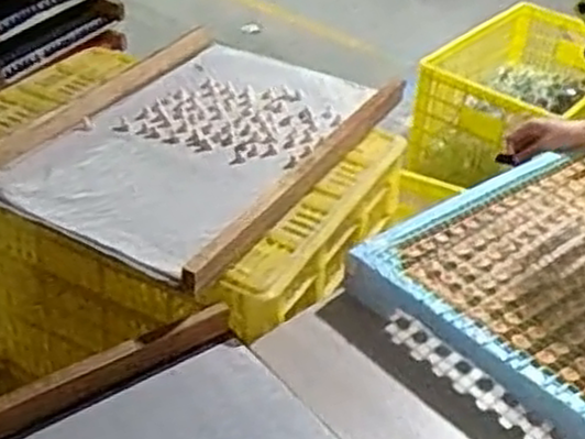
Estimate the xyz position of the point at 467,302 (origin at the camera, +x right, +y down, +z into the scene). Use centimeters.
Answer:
(21.0, 9.9, 101.1)

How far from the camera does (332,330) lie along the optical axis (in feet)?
3.413

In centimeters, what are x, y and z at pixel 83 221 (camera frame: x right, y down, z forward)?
(-26.0, 0.3, 103.8)

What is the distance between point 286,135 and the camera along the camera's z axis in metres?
1.231

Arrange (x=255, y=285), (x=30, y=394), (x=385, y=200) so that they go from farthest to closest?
1. (x=385, y=200)
2. (x=255, y=285)
3. (x=30, y=394)

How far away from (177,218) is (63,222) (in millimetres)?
140

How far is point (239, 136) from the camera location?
122.2 centimetres

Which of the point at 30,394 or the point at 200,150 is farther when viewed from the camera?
the point at 200,150

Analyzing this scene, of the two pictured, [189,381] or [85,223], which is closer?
[189,381]

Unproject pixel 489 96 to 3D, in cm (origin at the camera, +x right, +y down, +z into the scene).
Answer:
(50.9, -31.8, 216.2)

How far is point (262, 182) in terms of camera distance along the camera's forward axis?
1.117 m

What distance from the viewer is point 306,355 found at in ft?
3.308

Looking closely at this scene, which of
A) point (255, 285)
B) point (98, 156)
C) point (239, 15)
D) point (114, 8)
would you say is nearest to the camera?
point (255, 285)

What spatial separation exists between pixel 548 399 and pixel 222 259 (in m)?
0.388

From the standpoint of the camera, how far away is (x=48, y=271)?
116.5cm

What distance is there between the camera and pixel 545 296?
104.6cm

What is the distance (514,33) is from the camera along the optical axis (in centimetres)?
249.9

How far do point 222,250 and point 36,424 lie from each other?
0.902 feet

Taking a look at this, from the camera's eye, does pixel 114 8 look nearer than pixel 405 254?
No

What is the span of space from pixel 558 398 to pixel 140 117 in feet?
2.293

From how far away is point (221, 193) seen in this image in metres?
1.099

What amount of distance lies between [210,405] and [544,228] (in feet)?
1.812

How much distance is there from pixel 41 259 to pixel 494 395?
2.049ft
